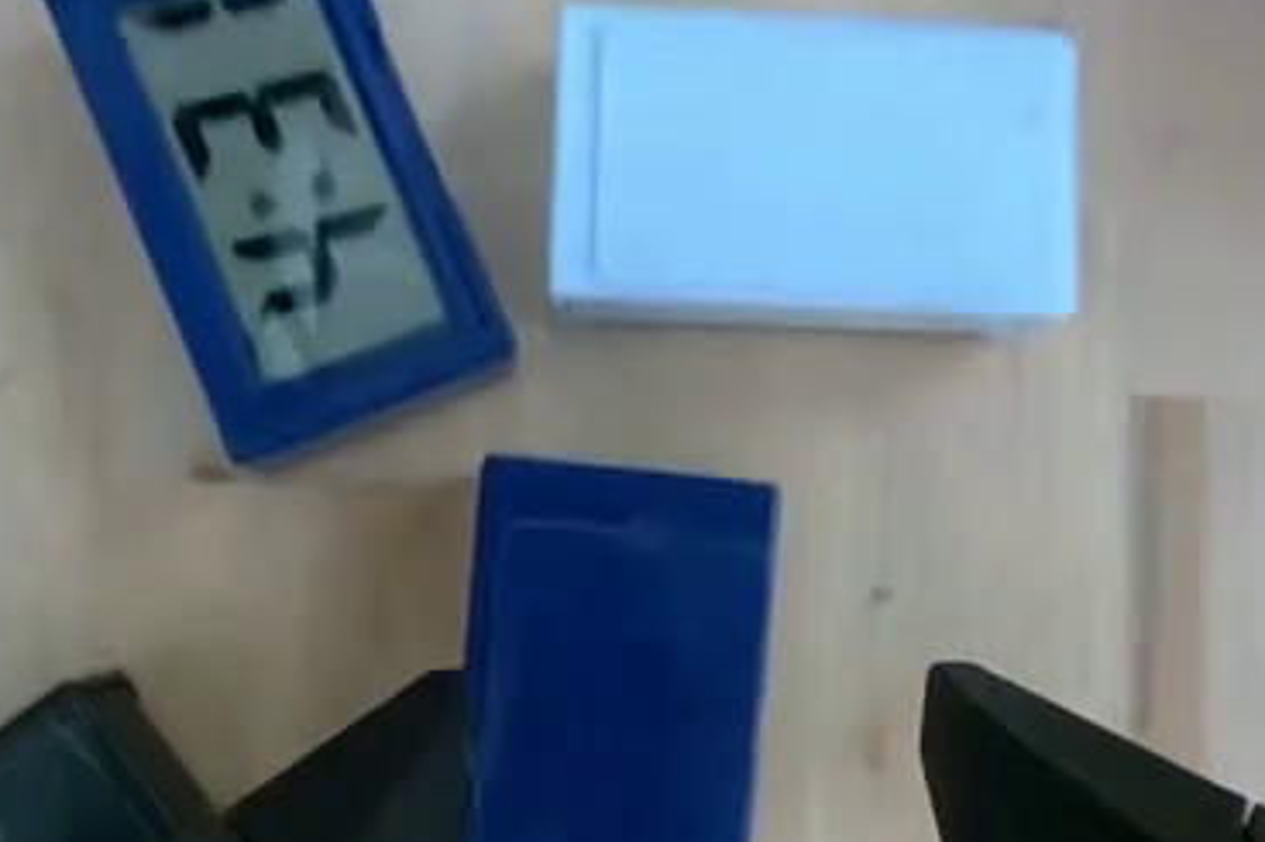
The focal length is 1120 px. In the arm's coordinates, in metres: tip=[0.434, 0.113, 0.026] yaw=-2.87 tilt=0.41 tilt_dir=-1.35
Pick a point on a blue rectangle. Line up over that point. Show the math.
Blue rectangle: pixel (627, 551)
Where the gripper would land: (707, 716)
Gap right in the picture: about -0.009 m
Gap up in the picture: about 0.019 m
Picture right, in the arm's axes = (cos(yaw), sin(yaw)) = (cos(-2.87), sin(-2.87)) = (-0.963, -0.268)
Picture up, in the arm's axes = (-sin(yaw), cos(yaw)) = (0.268, -0.963)
Move = gap right * picture right + gap up * picture up = -0.009 * (-0.963, -0.268) + 0.019 * (0.268, -0.963) = (0.014, -0.016) m
Target = tip + move = (0.434, 0.113) + (0.014, -0.016) = (0.448, 0.097) m
Distance to move = sqrt(0.014^2 + (-0.016)^2) = 0.021 m
Lined up before the move (within 0.02 m)? 0.021 >= 0.02, so no
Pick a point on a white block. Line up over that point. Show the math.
White block: pixel (816, 166)
Where the gripper would land: (707, 716)
Gap right in the picture: about 0.013 m
Gap up in the picture: about 0.064 m
Picture right, in the arm's axes = (cos(yaw), sin(yaw)) = (cos(-2.87), sin(-2.87)) = (-0.963, -0.268)
Picture up, in the arm's axes = (-sin(yaw), cos(yaw)) = (0.268, -0.963)
Move = gap right * picture right + gap up * picture up = 0.013 * (-0.963, -0.268) + 0.064 * (0.268, -0.963) = (0.005, -0.065) m
Target = tip + move = (0.434, 0.113) + (0.005, -0.065) = (0.439, 0.048) m
Distance to move = sqrt(0.005^2 + (-0.065)^2) = 0.065 m
Lined up before the move (within 0.02 m)? 0.065 >= 0.02, so no
